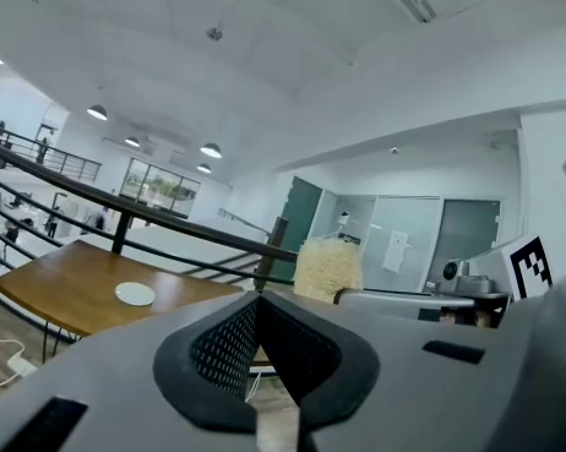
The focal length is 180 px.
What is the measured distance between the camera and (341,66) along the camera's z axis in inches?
87.42

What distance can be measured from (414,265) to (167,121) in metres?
7.369

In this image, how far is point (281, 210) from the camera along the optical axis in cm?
436.1

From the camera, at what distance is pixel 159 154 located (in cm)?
557.3

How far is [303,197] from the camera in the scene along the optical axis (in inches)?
180.40

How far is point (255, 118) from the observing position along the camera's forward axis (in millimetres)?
4143

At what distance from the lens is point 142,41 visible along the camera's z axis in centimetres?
186.2

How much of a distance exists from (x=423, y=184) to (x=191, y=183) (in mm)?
6747

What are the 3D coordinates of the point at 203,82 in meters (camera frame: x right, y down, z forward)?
(-1.684, -3.124, 3.089)

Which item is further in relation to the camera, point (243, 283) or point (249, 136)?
point (249, 136)

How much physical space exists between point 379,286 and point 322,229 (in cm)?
197.8

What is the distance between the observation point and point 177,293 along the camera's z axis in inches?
31.25

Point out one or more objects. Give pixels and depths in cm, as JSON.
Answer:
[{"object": "plate", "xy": [135, 293], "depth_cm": 63.1}]

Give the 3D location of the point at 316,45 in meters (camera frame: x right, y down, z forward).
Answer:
(0.582, -2.582, 1.960)

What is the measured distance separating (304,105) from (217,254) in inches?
118.23

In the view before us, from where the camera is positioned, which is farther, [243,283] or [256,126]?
[256,126]

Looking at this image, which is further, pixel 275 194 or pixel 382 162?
pixel 275 194

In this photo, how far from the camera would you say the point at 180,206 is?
613.8 centimetres
